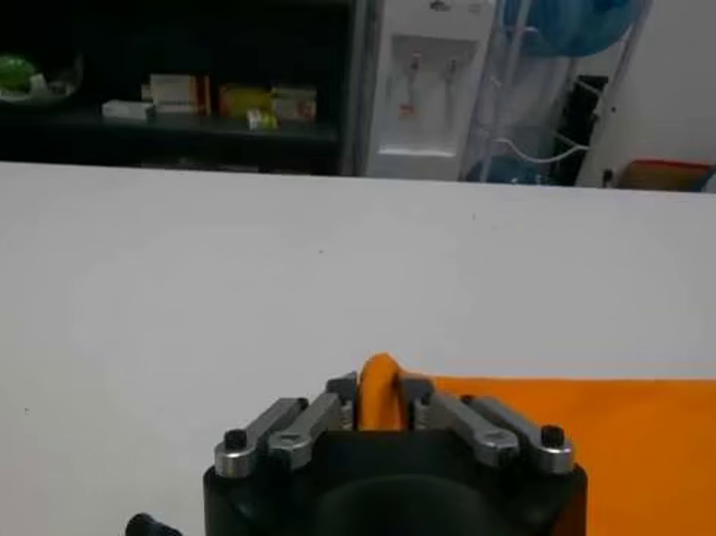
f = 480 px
Pixel [260, 35] appears at a camera distance of 153 centimetres.
Pixel [693, 109] appears at a camera distance of 184 centimetres.
Checking pixel [19, 117] against pixel [425, 372], the one with less depth is pixel [425, 372].
From the viewpoint of this photo, pixel [159, 485] is 18 centimetres away.
